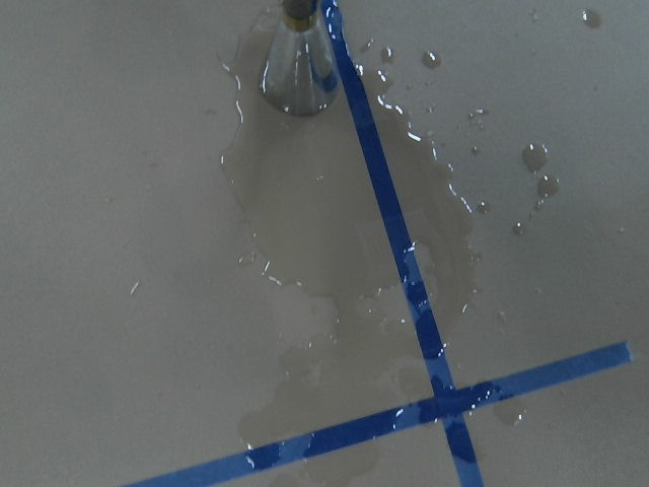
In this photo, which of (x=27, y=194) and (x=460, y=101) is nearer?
(x=27, y=194)

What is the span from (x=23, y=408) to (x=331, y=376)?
0.137m

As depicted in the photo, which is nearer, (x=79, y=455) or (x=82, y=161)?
(x=79, y=455)

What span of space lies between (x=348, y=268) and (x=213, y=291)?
0.213ft

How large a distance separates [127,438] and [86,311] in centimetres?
6.0

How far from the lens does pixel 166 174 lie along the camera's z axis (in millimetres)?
231

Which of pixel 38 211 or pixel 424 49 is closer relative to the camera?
pixel 38 211

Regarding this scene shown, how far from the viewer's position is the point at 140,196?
0.750 feet

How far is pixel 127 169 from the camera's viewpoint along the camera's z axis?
23.1 centimetres

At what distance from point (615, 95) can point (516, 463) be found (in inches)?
7.76

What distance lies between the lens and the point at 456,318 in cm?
22.6

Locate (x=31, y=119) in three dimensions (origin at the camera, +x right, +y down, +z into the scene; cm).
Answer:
(-14.6, -6.3, 23.3)

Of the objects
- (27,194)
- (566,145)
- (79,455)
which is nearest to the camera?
(79,455)

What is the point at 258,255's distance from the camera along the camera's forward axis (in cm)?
22.6

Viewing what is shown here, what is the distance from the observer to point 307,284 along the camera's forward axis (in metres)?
0.225

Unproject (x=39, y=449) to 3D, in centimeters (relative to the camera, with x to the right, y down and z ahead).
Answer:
(-12.5, 8.9, 20.5)

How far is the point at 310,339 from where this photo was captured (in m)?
0.220

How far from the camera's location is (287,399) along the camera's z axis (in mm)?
214

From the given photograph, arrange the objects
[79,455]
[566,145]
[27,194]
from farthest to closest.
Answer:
[566,145] > [27,194] > [79,455]

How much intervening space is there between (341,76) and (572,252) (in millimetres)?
148

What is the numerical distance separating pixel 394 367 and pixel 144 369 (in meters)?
0.114

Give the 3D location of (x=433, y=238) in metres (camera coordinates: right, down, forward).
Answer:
(0.053, -0.004, 0.233)

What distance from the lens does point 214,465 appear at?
20.7 cm
